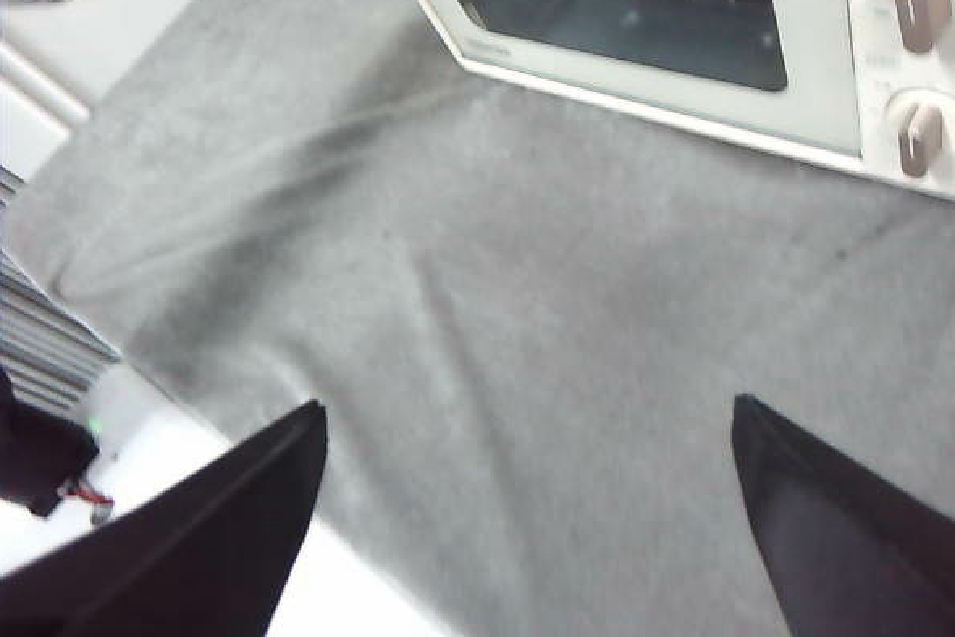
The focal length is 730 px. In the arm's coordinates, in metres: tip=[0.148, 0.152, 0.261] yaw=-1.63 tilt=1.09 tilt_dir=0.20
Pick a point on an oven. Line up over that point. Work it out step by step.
Oven: pixel (816, 54)
Spot straight below the gripper: below the picture
Error right in the picture ≈ 0.075 m
Error up in the picture ≈ 0.211 m
Picture right, in the arm's axes = (cos(yaw), sin(yaw)) = (cos(-1.63), sin(-1.63)) = (-0.059, -0.998)
Picture up, in the arm's axes = (-sin(yaw), cos(yaw)) = (0.998, -0.059)
Move = error right · picture right + error up · picture up = 0.075 · (-0.059, -0.998) + 0.211 · (0.998, -0.059) = (0.206, -0.087) m
New position = tip + move = (0.148, 0.152) + (0.206, -0.087) = (0.354, 0.065) m
Distance to move = √(0.206² + (-0.087)²) = 0.224 m
Lined up before moving (within 0.02 m)? 0.224 ≥ 0.02, so no
